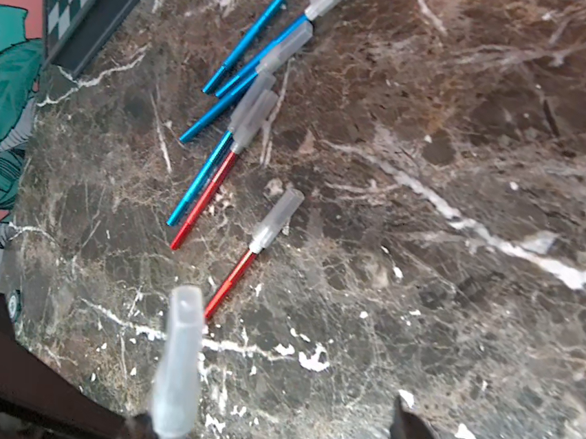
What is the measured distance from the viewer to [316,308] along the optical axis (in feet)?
0.900

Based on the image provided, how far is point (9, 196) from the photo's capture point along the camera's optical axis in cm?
67.6

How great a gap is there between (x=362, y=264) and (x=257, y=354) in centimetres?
9.4

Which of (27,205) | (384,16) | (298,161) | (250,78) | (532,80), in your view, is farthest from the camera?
(27,205)

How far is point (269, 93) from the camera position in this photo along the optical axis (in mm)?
306

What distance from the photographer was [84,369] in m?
0.447

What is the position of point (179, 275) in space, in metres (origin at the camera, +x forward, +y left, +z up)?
(0.364, 0.090, -0.039)

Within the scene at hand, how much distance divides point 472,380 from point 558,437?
3.5cm

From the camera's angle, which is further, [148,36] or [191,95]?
[148,36]

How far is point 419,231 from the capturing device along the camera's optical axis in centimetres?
23.6

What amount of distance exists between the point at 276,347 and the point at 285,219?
0.073 meters

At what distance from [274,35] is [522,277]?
214 millimetres

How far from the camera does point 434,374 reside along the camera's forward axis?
227 mm

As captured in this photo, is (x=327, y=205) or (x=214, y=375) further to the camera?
(x=214, y=375)

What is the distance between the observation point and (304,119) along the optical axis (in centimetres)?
29.3

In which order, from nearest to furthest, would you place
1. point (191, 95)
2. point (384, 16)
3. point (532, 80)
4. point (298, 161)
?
point (532, 80), point (384, 16), point (298, 161), point (191, 95)

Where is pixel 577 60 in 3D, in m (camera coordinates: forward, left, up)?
(0.196, -0.119, 0.063)

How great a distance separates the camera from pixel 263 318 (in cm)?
30.0

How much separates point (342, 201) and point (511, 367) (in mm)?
111

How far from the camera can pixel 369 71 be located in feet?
0.865

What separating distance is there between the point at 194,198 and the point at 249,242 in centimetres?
6.9

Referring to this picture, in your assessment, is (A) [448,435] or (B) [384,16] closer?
(A) [448,435]

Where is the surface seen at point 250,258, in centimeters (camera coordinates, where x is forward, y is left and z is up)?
(30.6, 2.9, -2.3)
